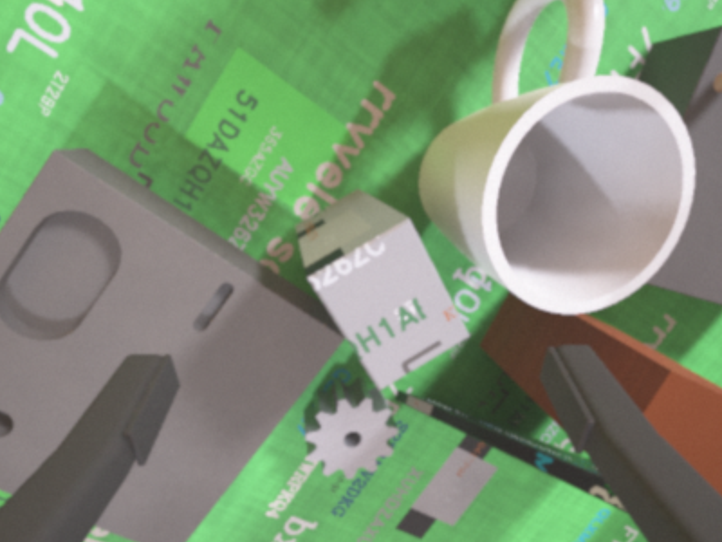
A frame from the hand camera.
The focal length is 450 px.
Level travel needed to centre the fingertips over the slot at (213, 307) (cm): 4.6
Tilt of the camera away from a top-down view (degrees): 19
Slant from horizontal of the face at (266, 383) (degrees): 0
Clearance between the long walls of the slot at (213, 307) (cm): 0.6
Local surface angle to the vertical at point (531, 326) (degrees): 0
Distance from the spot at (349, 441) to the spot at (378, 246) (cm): 13.3
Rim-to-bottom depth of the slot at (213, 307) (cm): 0.6
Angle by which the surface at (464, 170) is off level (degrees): 88
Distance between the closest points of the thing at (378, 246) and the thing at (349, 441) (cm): 4.1
